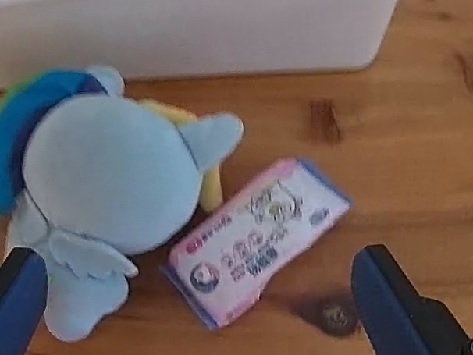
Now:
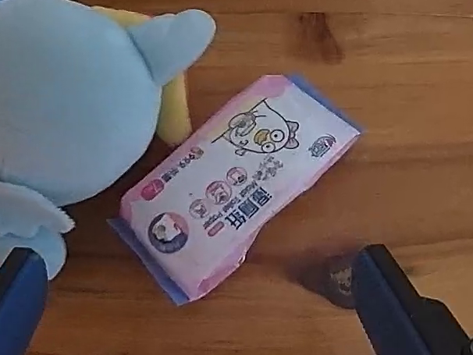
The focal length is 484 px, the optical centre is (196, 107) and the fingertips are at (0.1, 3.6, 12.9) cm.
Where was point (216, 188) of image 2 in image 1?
[240, 246]
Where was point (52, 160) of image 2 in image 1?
[120, 222]
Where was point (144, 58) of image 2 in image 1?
[190, 151]
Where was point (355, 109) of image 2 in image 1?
[350, 183]
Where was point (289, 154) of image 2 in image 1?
[294, 222]
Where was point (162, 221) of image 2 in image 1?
[201, 269]
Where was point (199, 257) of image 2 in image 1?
[226, 295]
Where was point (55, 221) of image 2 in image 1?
[123, 267]
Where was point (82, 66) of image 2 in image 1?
[147, 158]
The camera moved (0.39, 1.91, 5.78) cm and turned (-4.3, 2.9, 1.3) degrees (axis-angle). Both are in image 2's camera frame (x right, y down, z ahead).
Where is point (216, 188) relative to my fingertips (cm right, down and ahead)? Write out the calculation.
Same point in image 1: (240, 246)
Lens distortion: too large to triangulate
Estimated depth ≈ 14.7 cm
Right of the camera = (x - centre x) × depth / focal length = (216 - 196) × 14.7 / 484 = 0.6 cm
Down from the camera = (y - centre y) × depth / focal length = (188 - 107) × 14.7 / 484 = 2.5 cm
Offset = (right, down, depth) - fingertips = (0.6, 2.5, 14.7) - (0.1, 3.6, 12.9) = (0.5, -1.1, 1.8) cm
If I closed now, would that point be between the fingertips? no
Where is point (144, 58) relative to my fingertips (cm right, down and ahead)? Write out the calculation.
Same point in image 1: (190, 151)
Lens distortion: small
Corrected for the turn = (190, 151) rotated by (4.3, -2.9, -1.3) degrees = (166, 115)
Parallax in y = 115 - 58 = 57 px
Pixels from centre = 115 - 107 = 8 px
Depth = (focal length × move down - pixels from centre × move ahead) / parallax = (484 × 1.91 - 8 × 5.78) / 57 = (924.44 - 46.24) / 57 = 878.2 / 57 = 15.4 cm
Right of the camera = (x - centre x) × depth / focal length = (144 - 196) × 15.4 / 484 = -1.7 cm
Down from the camera = (y - centre y) × depth / focal length = (58 - 107) × 15.4 / 484 = -1.6 cm
Offset = (right, down, depth) - fingertips = (-1.7, -1.6, 15.4) - (0.1, 3.6, 12.9) = (-1.8, -5.2, 2.5) cm
If I closed now, would that point be between the fingertips? no
